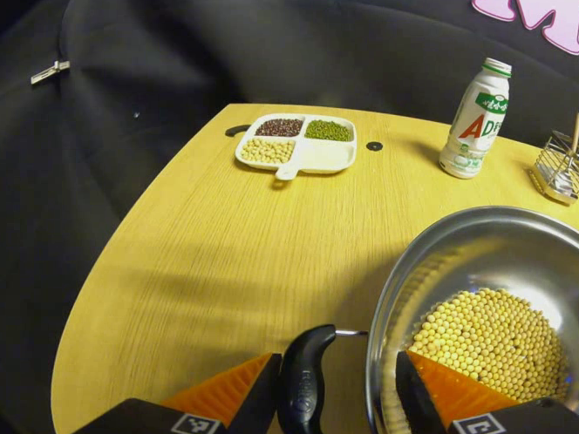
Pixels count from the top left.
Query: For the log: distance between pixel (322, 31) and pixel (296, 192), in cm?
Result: 39.9 centimeters
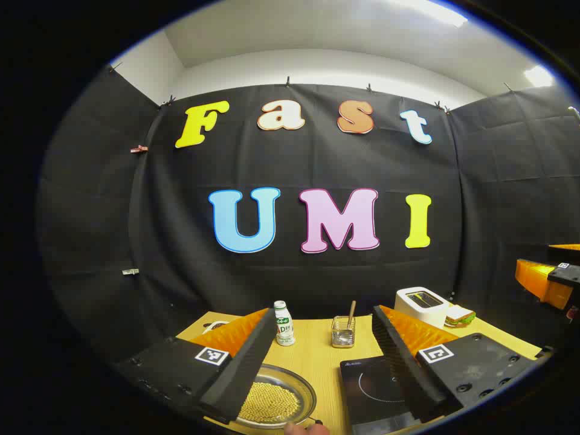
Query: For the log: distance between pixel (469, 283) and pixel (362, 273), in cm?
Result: 64.6 centimeters
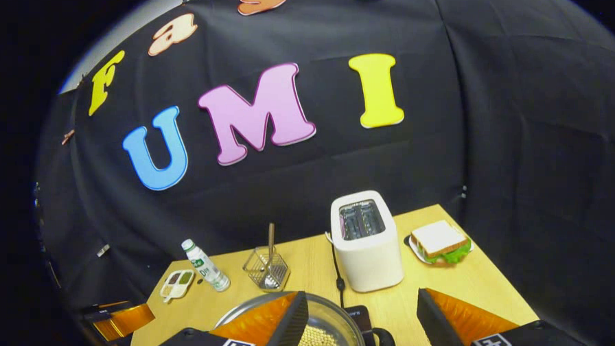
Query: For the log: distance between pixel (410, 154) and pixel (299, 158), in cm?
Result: 42.3 centimeters
